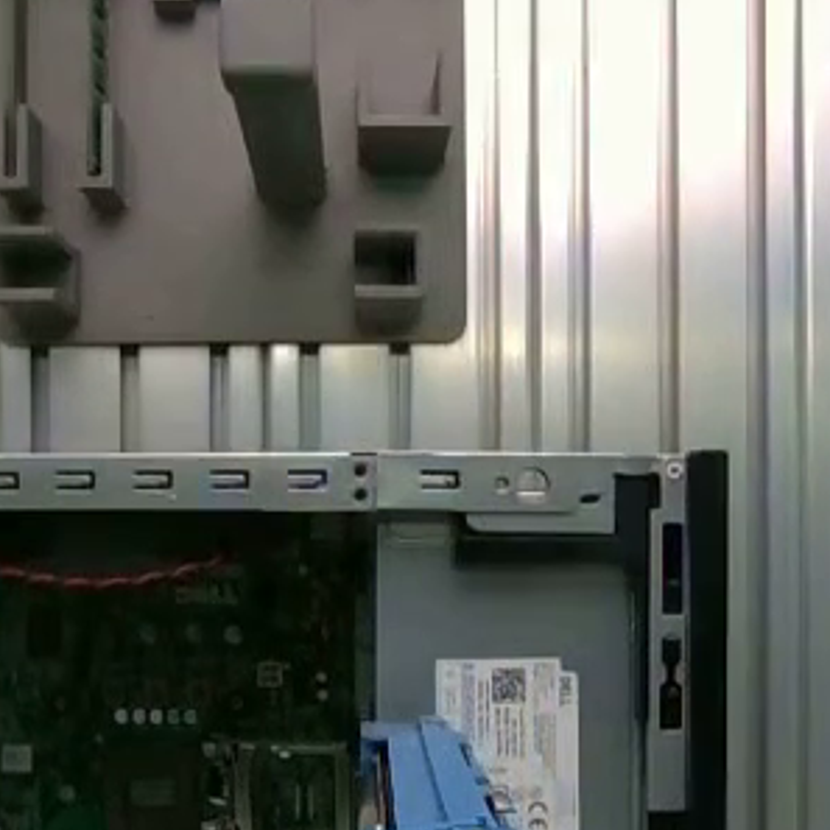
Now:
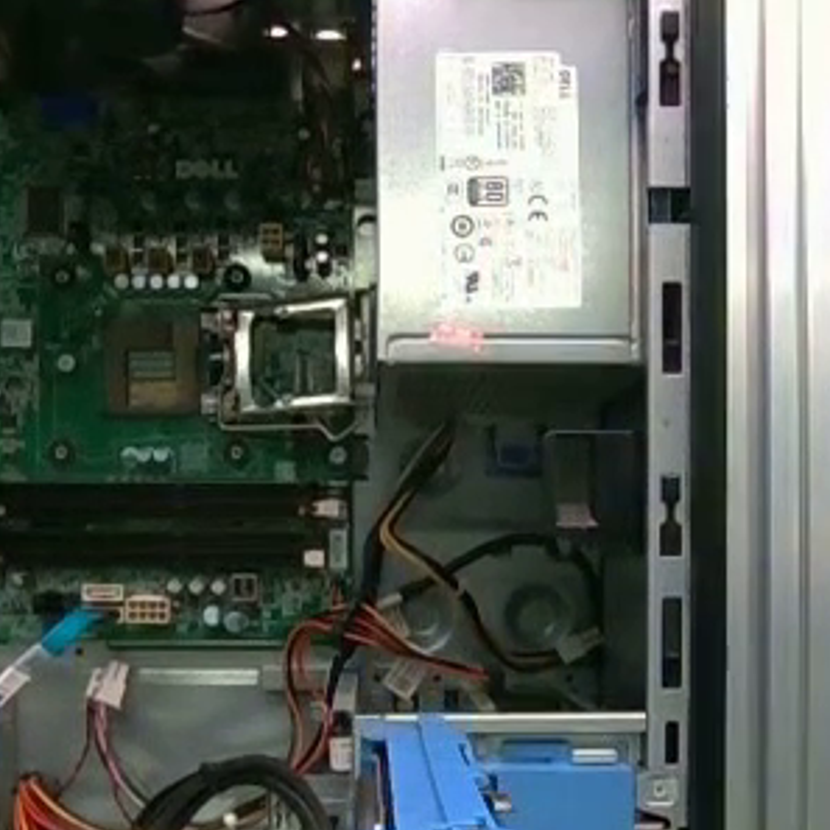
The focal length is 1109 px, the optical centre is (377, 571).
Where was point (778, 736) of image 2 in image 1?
out of view
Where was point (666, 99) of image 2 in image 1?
[667, 721]
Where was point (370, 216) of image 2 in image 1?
[370, 643]
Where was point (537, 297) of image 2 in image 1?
out of view
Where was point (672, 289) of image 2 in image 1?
out of view
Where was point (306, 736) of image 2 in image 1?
out of view
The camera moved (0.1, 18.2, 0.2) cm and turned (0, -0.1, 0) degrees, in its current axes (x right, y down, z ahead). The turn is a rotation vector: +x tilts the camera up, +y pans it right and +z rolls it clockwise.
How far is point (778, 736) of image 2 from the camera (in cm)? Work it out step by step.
In image 1: out of view, so can't triangulate
Depth by eye ≈ 49.4 cm
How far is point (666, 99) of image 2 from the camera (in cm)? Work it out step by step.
In image 1: (667, 721)
Lens distortion: small
With the camera's turn undone = (667, 721) rotated by (0, 0.1, 0) degrees = (669, 721)
Disparity in y = 721 - 99 = 622 px
Pixels from centre = 721 - 571 = 150 px
Depth = (focal length × move down - pixels from centre × move ahead) / disparity = (1109 × 18.2 - 150 × 0.2) / 622 = (20183.8 - 30) / 622 = 20153.8 / 622 = 32.4 cm
